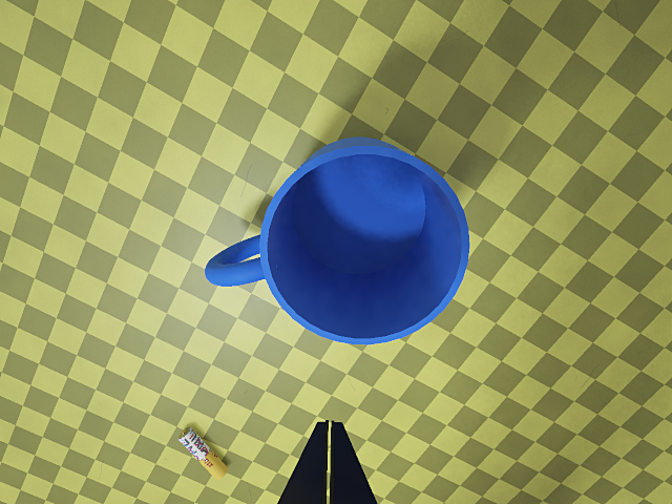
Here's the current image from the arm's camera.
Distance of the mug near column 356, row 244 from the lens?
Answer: 8.9 in
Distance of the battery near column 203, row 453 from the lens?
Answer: 10.8 in
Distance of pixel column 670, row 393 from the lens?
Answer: 10.2 in
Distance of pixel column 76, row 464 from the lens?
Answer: 11.5 in
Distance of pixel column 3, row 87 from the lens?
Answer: 8.2 in
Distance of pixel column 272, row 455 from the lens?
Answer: 11.2 in
